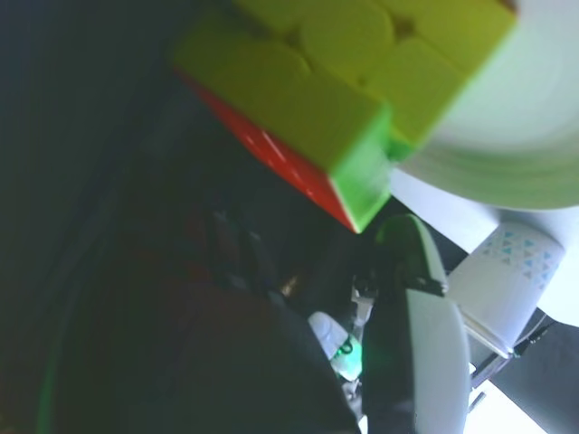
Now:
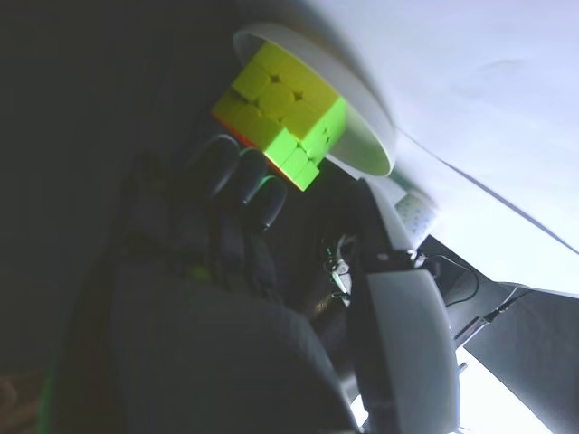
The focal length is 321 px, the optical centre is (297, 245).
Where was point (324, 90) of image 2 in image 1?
[472, 14]
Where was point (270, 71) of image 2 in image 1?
out of view
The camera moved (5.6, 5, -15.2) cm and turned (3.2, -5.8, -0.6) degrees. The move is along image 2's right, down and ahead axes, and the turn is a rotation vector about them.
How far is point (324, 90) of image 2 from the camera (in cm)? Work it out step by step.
In image 1: (472, 14)
Lens distortion: too large to triangulate
Estimated depth ≈ 26.4 cm
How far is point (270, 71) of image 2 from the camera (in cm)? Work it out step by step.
In image 1: out of view, so can't triangulate
Estimated depth ≈ 27.2 cm
